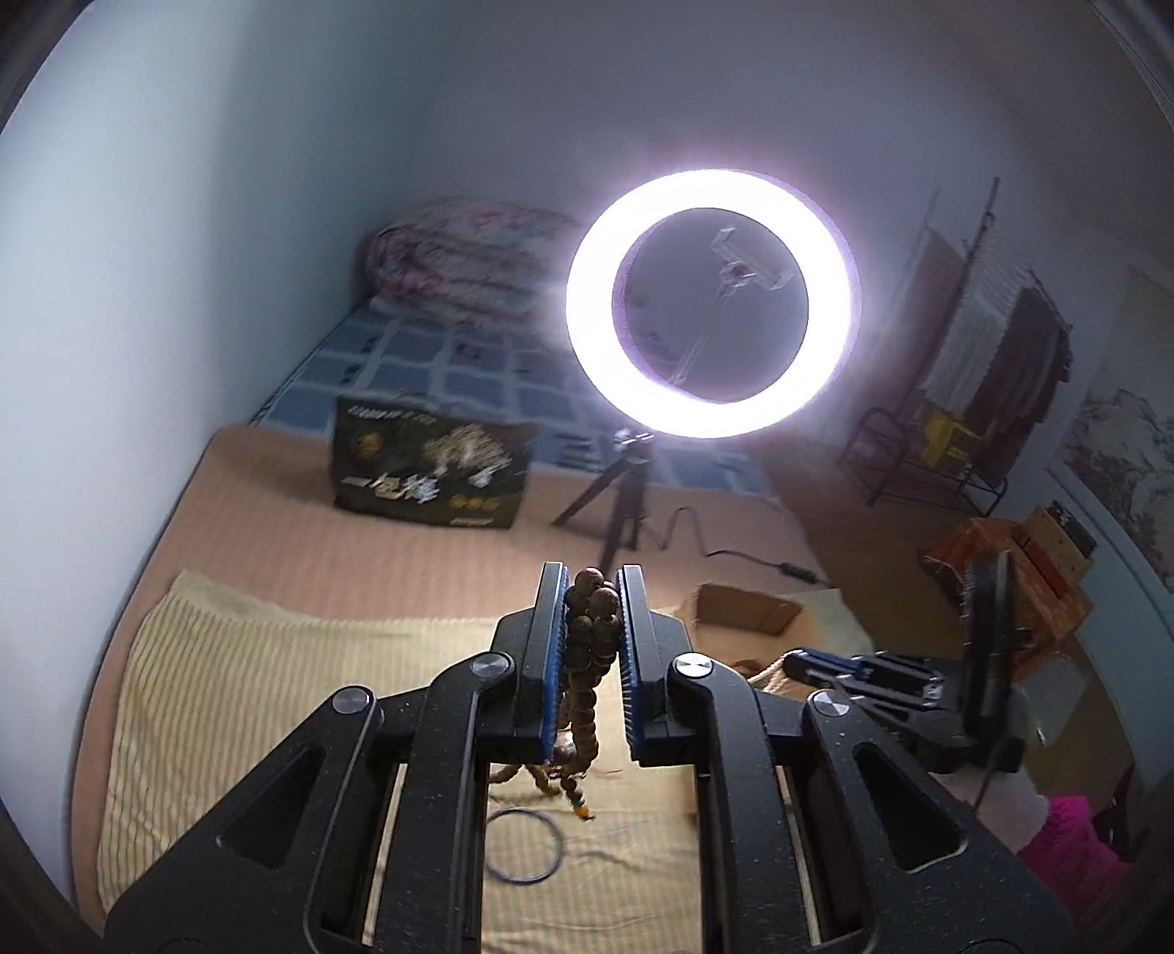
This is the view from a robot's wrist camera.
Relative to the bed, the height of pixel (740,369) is 0.297 m.
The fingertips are 0.298 m off the bed.
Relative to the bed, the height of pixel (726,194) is 0.443 m.
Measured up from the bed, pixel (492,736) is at 0.321 m.
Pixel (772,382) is 0.297 m above the bed.
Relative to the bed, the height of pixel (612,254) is 0.358 m.
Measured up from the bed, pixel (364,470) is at 0.069 m.
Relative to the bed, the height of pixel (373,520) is 0.000 m.
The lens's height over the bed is 0.393 m.
